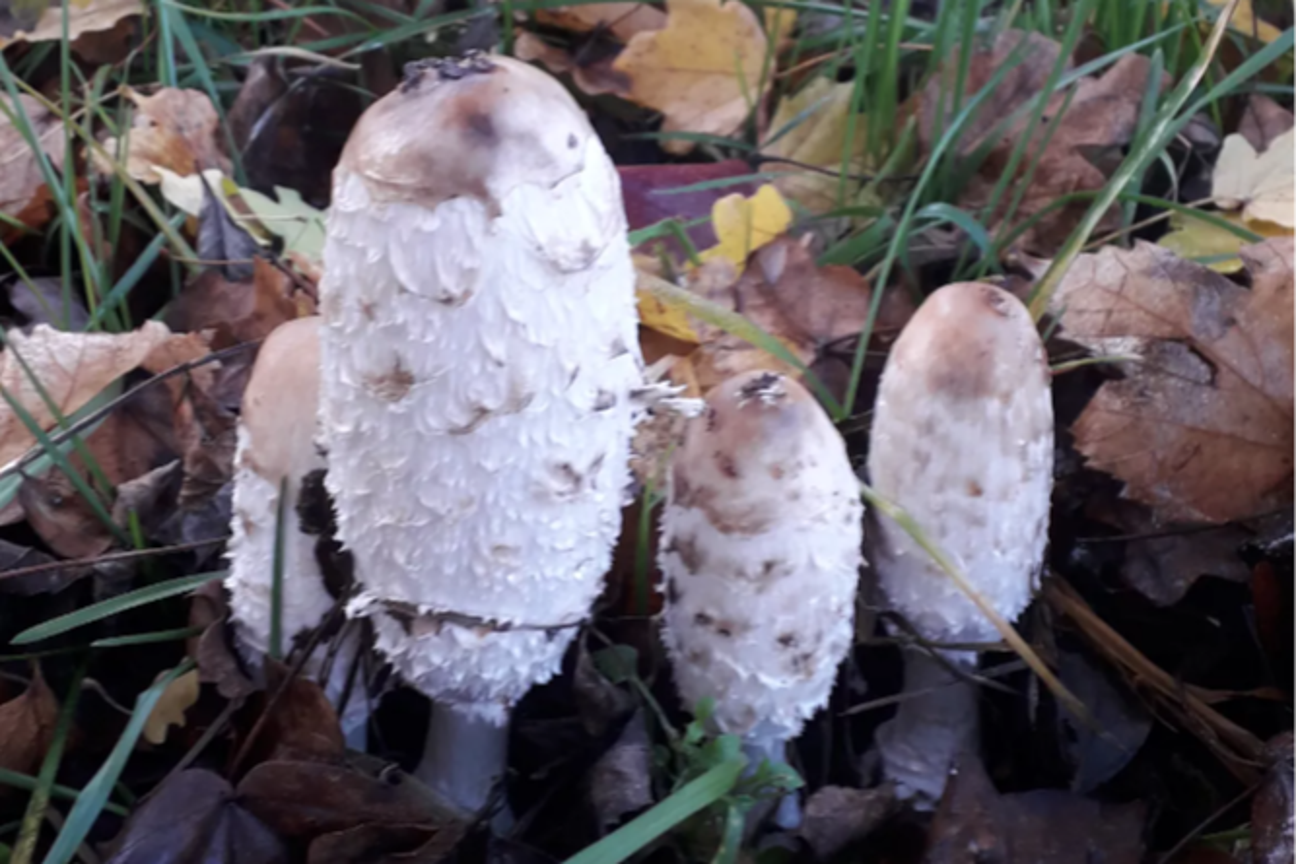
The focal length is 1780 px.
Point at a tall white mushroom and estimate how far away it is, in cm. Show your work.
Pixel: (478, 387)
Edges: (473, 806), (478, 55)
Span in pixels = sqrt((478 - 473)**2 + (806 - 55)**2) = 751 px
Actual span ~ 14.9 cm
Depth = focal length * actual span / span in pixels = 1780 * 14.9 / 751 = 35.3 cm
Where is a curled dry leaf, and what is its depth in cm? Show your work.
Pixel: (1061, 150)
Edges: (920, 117), (1129, 140)
Span in pixels = sqrt((1129 - 920)**2 + (140 - 117)**2) = 210 px
Actual span ~ 6.5 cm
Depth = focal length * actual span / span in pixels = 1780 * 6.5 / 210 = 55.1 cm
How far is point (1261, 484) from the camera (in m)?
0.435
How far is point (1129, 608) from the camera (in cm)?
44.7
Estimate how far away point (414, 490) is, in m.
0.359
